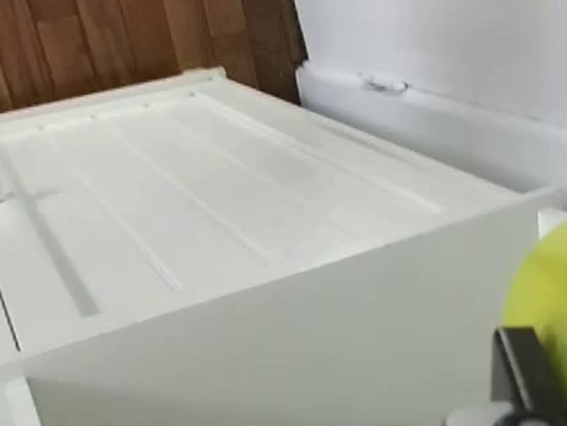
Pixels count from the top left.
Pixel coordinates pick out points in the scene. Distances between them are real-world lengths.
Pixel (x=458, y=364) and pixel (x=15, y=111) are 34.8 inches apart.
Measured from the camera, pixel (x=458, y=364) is 25.2 inches away.
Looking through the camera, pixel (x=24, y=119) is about 50.3 inches away.
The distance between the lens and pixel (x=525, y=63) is 35.3 inches.
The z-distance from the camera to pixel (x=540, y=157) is 35.7 inches.
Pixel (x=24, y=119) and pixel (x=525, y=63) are 27.4 inches apart.
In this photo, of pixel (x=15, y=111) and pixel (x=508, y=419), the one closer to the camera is pixel (x=508, y=419).
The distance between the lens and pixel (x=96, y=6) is 53.6 inches.
